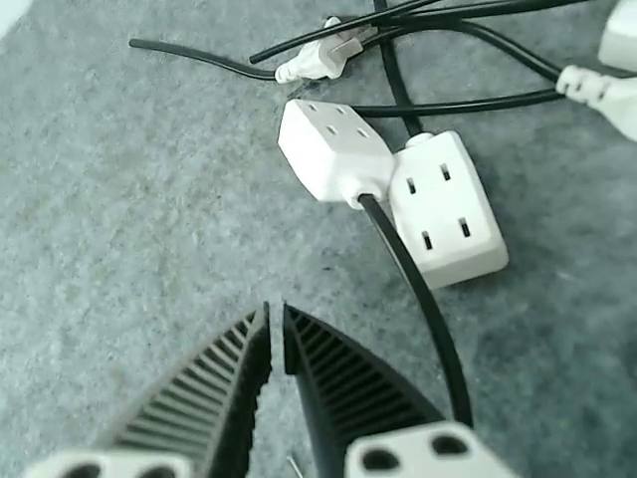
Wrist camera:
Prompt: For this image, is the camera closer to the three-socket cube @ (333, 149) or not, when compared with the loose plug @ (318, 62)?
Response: yes

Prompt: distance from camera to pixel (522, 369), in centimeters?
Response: About 14.2 cm from the camera.

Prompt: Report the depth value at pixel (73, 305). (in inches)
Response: About 9.7 in.

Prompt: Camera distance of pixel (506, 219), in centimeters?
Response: Close to 15.6 cm.

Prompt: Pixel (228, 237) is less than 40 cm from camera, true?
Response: yes

